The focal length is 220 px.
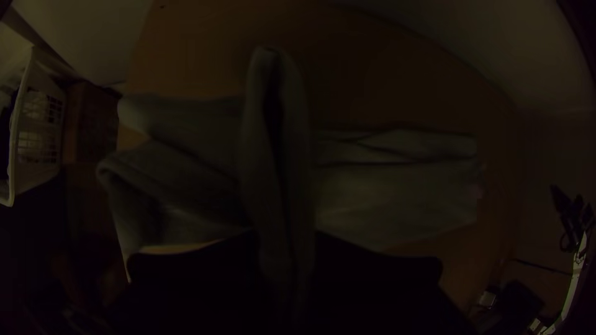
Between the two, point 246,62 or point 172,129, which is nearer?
point 172,129

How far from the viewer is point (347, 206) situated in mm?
219

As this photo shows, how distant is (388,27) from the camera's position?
300 mm

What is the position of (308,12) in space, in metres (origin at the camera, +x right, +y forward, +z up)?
(0.039, 0.274, 0.253)

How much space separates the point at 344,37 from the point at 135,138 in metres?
0.335

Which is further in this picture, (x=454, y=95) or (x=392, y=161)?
(x=454, y=95)

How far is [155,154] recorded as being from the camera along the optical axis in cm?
17.0

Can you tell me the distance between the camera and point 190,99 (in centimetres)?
24.3

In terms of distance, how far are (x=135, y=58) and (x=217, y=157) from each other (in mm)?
229

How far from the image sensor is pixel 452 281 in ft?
1.023

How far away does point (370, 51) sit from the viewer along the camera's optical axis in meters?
0.289

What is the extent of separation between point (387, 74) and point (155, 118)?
32.9 cm

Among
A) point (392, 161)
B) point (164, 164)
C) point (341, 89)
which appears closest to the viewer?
point (164, 164)

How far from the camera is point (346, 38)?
0.926ft

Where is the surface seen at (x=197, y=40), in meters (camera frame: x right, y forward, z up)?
(-0.124, 0.245, 0.183)

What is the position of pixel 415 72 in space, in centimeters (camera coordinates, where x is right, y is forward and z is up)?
(23.4, 30.4, 17.5)

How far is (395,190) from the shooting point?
0.229 m

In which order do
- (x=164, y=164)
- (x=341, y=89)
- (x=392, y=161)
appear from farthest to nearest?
(x=341, y=89) > (x=392, y=161) > (x=164, y=164)

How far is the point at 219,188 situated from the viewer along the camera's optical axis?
0.597ft

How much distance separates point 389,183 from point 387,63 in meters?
0.208

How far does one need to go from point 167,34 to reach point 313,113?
24.9 cm

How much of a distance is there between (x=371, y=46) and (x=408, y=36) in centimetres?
12.0

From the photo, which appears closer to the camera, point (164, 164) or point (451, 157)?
point (164, 164)
